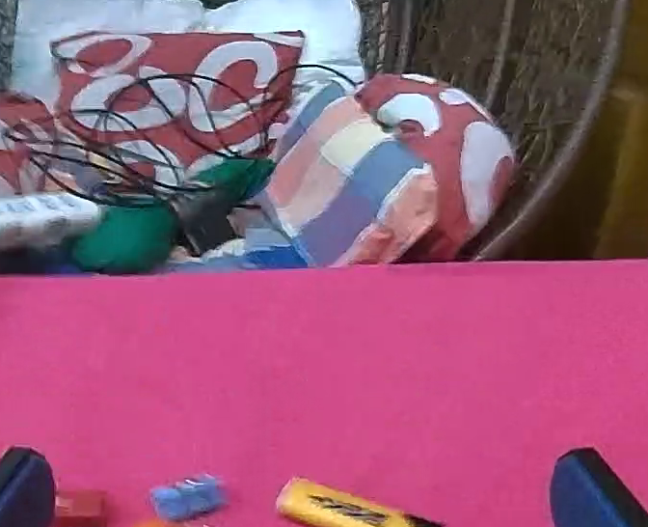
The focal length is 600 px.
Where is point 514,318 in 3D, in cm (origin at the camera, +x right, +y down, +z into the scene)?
(14.9, 4.3, 44.7)

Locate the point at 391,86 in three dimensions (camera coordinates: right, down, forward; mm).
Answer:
(69, -179, 582)

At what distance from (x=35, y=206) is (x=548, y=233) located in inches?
25.56

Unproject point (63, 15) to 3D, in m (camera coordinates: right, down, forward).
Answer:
(-0.410, -0.396, 0.821)

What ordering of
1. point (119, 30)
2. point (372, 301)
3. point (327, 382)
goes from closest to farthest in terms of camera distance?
point (327, 382) → point (372, 301) → point (119, 30)

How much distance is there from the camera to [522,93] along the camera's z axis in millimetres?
642

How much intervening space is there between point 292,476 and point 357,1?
810 mm

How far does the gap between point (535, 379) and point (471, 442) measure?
0.08 meters

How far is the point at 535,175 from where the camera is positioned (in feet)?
1.82

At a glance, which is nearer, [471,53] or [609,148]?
[609,148]

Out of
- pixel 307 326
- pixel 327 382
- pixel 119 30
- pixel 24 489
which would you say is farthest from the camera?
pixel 119 30

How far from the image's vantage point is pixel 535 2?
63.6cm

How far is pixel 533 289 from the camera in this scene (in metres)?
0.49

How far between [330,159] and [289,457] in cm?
36.2

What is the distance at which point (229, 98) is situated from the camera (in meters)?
0.82

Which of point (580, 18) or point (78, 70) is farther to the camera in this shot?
point (78, 70)

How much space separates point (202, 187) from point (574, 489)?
0.61 meters

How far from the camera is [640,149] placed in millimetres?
627

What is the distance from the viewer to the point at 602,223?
2.320 feet

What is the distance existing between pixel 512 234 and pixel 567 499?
1.497 feet

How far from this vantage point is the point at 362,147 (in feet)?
1.85

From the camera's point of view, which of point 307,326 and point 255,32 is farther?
point 255,32

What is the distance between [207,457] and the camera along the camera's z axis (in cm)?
31.1
